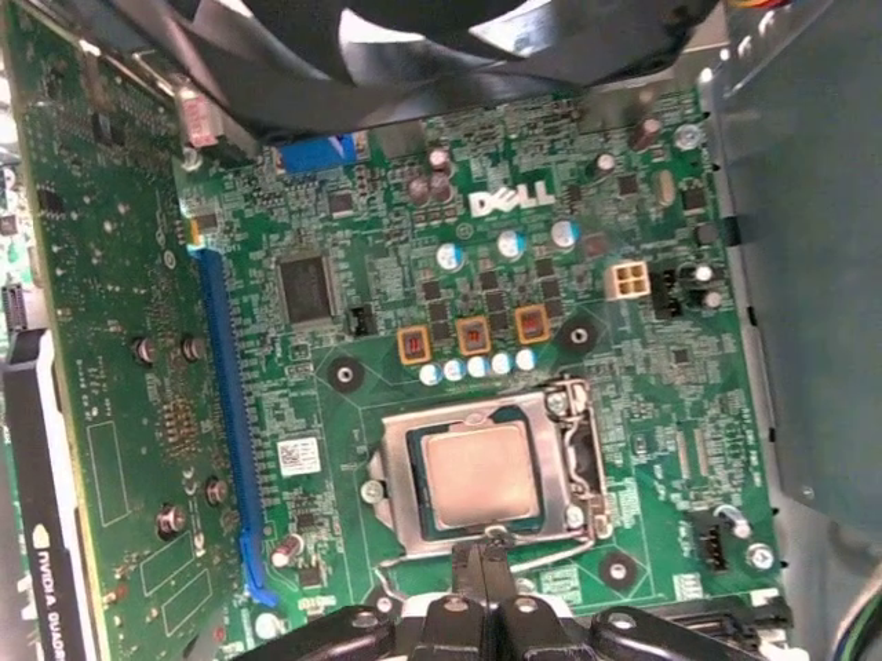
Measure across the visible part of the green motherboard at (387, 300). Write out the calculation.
True size ≈ 17.9 cm
Opposite edges: (56, 337), (728, 262)
Apparent size = √((728 − 56)² + (337 − 262)²) = 676 px
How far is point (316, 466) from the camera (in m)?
0.176
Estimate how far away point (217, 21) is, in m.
0.091
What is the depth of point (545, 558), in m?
0.172
